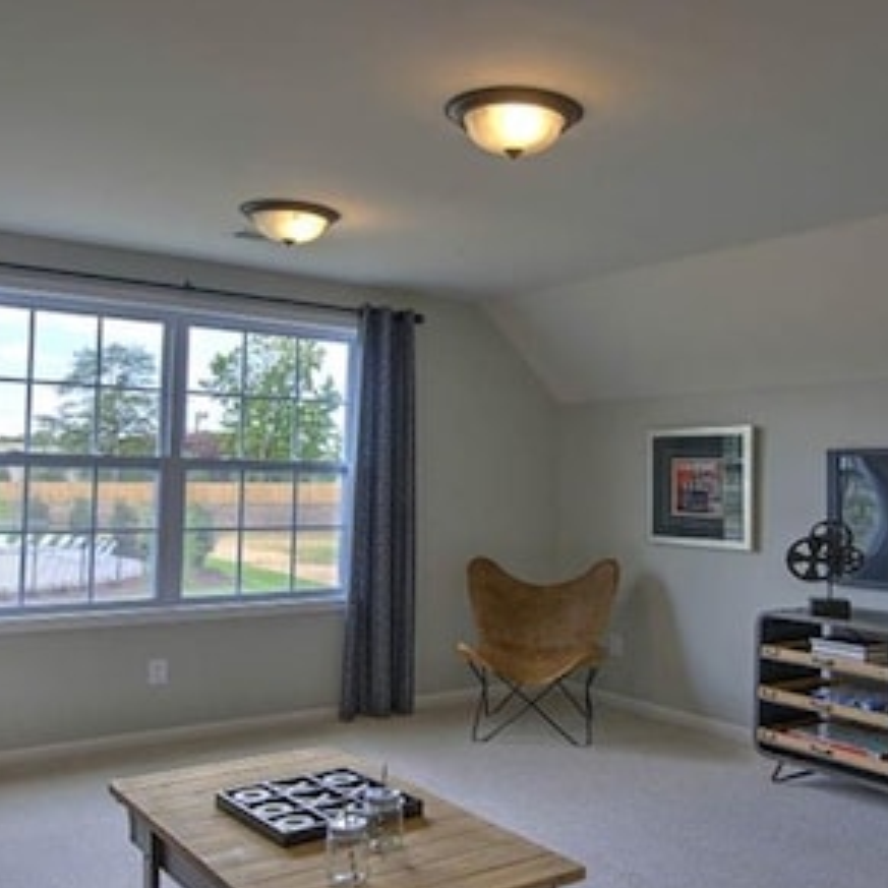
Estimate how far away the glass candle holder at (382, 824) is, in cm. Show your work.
Opposite edges: (379, 785), (390, 852)
Actual size: about 15.5 cm
Size in pixels = sqrt((390 - 379)^2 + (852 - 785)^2) = 68 px
Focal length: about 1050 px
Distance from the camera = focal length * actual size / size in pixels = 1050 * 15.5 / 68 = 239.3 cm
